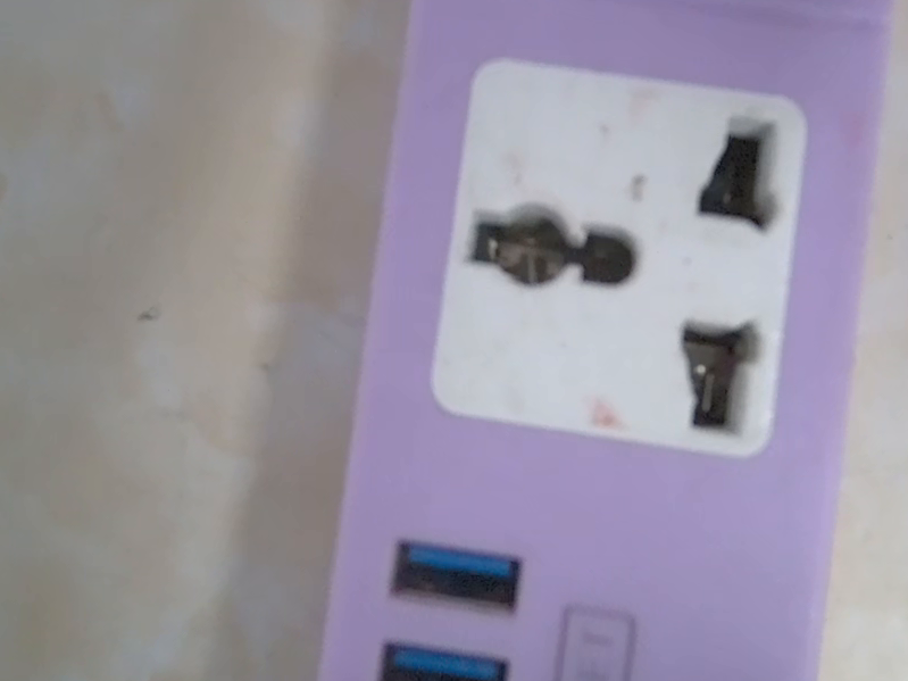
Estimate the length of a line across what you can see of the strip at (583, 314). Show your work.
Real span ≈ 4.4 cm
Opposite edges: (371, 288), (853, 349)
Span in the image = sqrt((853 - 371)^2 + (349 - 288)^2) = 486 px
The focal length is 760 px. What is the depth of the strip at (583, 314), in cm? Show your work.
Depth = focal length * real span / span in the image = 760 * 4.4 / 486 = 6.9 cm
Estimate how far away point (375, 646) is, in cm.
7.1
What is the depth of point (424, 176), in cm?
7.1
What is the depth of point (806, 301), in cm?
6.9
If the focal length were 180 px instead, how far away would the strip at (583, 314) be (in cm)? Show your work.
Depth = focal length * real span / span in the image = 180 * 4.4 / 486 = 1.6 cm
